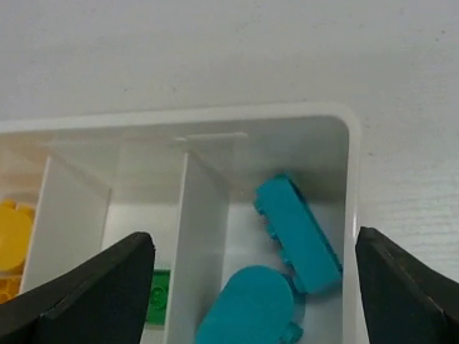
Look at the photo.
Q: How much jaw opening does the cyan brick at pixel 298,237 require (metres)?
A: 0.023 metres.
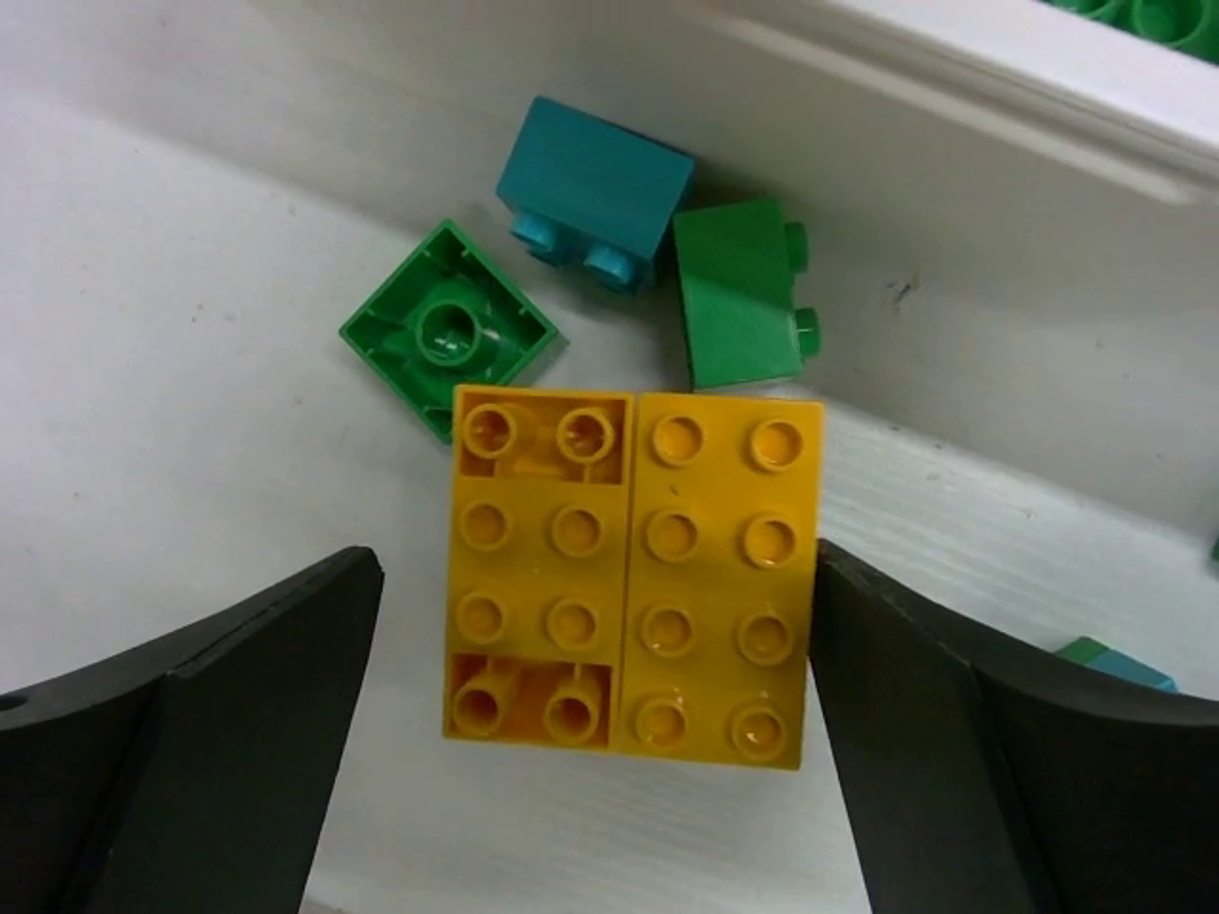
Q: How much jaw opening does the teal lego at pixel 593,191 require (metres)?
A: 0.032 metres.
